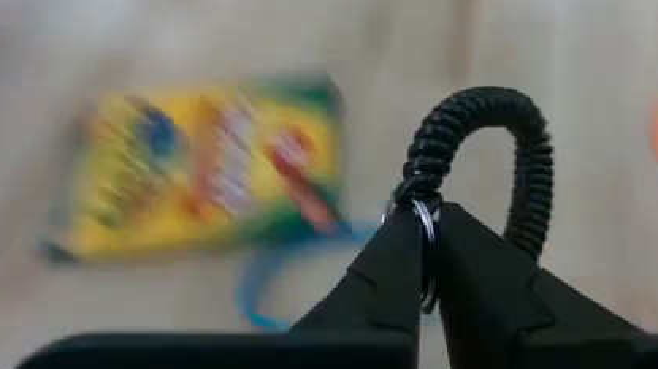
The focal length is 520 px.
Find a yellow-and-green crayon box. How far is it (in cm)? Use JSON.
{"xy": [206, 170], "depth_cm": 19.8}
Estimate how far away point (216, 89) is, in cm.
22.2
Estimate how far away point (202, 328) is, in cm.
17.4
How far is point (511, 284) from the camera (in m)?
0.070
